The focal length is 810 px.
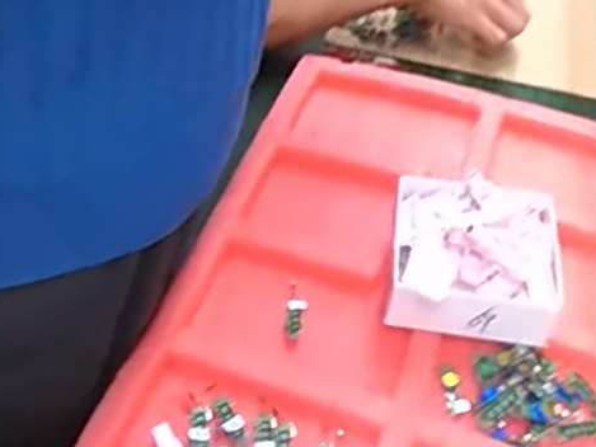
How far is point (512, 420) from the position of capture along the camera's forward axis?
0.535 m

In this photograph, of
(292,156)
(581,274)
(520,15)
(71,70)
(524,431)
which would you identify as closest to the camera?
(71,70)

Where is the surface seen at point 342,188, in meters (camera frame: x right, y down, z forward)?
(0.036, -0.028, 0.656)

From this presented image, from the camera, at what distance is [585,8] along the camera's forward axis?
3.120ft

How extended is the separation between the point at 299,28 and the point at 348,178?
194 mm

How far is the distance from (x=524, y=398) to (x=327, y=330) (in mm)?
140

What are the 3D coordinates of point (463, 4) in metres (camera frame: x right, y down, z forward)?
(0.165, -0.219, 0.816)

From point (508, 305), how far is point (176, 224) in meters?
0.228

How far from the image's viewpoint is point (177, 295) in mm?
584

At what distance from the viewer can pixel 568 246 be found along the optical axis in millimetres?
631

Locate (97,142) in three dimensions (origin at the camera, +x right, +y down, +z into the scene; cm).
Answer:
(-9.6, -3.9, 38.9)

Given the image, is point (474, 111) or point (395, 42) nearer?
point (474, 111)

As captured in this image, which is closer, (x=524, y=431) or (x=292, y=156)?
(x=524, y=431)

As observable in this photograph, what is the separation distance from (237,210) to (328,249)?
0.082 metres

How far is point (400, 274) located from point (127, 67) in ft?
0.808

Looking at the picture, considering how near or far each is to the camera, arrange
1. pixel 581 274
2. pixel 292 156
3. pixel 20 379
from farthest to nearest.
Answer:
pixel 292 156
pixel 581 274
pixel 20 379

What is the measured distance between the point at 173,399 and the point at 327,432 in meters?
0.102

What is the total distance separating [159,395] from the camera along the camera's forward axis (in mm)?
530

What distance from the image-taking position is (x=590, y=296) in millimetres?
605

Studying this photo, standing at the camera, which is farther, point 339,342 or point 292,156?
point 292,156

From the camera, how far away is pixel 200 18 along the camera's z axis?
38.4 cm

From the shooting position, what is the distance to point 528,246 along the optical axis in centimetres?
54.7

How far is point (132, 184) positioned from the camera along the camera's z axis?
41.8 cm
